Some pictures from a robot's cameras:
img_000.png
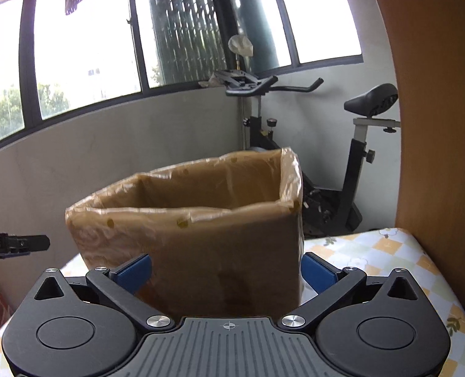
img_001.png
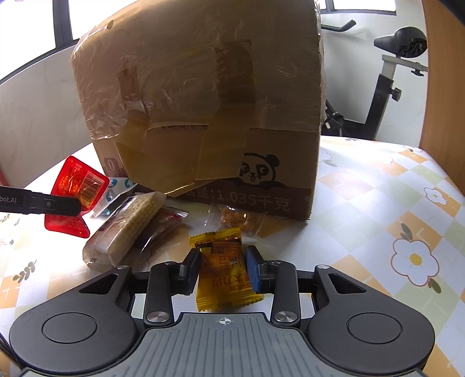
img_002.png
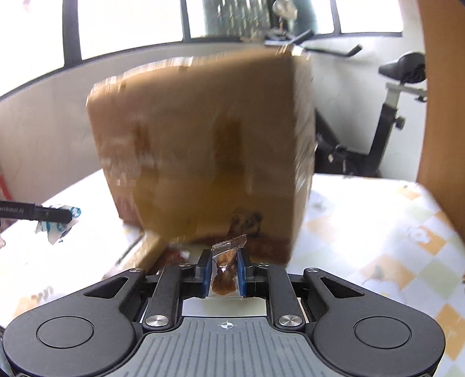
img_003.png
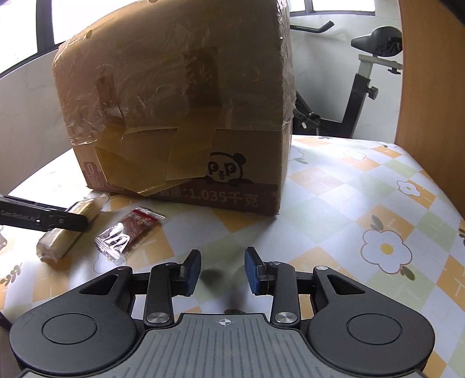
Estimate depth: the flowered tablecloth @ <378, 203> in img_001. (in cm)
approximately 19.7 centimeters
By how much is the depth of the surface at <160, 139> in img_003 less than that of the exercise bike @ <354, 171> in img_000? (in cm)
63.6 centimeters
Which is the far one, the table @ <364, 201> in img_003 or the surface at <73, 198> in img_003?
the surface at <73, 198> in img_003
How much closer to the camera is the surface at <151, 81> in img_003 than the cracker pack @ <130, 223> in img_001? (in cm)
2.6 centimeters
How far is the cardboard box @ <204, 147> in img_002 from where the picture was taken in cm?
approximately 21.3 centimeters
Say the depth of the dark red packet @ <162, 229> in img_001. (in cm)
approximately 20.3 centimeters
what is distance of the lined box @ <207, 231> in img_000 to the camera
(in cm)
approximately 18.1 centimeters
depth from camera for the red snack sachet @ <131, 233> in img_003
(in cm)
approximately 20.8 centimeters
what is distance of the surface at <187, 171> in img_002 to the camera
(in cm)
approximately 23.4 centimeters
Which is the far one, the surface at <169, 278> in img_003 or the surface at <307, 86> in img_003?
the surface at <307, 86> in img_003
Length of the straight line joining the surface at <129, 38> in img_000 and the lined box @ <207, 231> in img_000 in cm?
approximately 156.0 centimeters
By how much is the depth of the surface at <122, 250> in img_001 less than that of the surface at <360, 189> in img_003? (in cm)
5.8 centimeters
